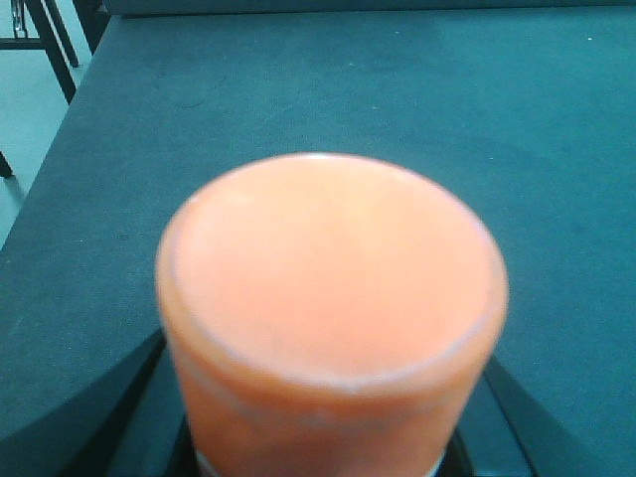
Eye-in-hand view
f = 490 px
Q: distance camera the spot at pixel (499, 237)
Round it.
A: 53 cm
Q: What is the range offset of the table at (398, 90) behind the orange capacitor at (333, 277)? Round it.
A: 63 cm
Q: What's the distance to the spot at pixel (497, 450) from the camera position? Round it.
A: 8 cm
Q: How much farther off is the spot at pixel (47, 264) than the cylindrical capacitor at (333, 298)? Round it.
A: 44 cm
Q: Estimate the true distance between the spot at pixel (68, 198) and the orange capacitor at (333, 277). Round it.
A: 57 cm
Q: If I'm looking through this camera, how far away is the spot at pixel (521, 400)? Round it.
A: 9 cm
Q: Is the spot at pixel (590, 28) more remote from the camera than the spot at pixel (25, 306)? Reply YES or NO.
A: YES
